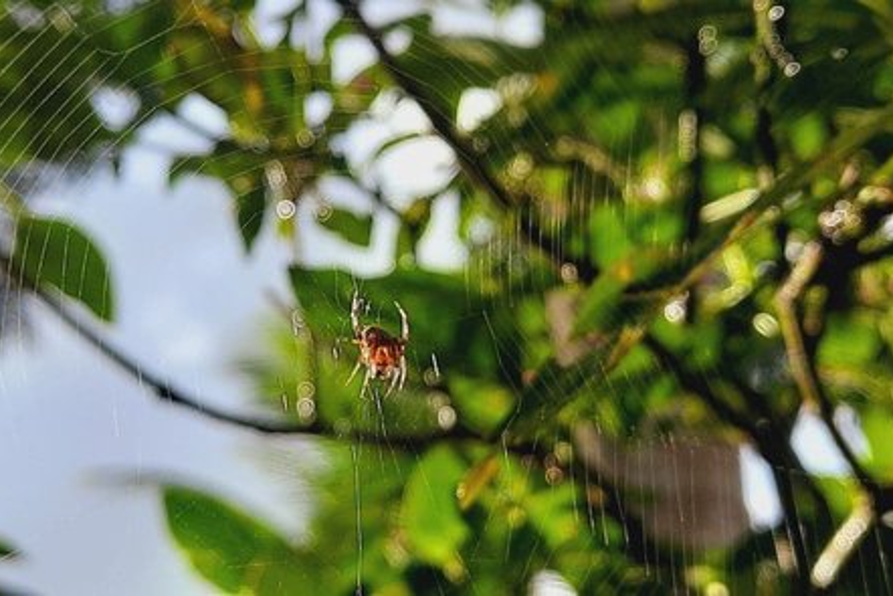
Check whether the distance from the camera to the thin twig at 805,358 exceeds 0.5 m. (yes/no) yes
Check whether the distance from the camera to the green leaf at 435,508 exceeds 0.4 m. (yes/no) yes
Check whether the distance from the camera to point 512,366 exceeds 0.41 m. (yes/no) yes
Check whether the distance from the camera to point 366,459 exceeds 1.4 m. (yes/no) no
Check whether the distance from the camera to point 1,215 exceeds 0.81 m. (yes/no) no
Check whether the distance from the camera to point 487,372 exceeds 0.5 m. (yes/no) yes
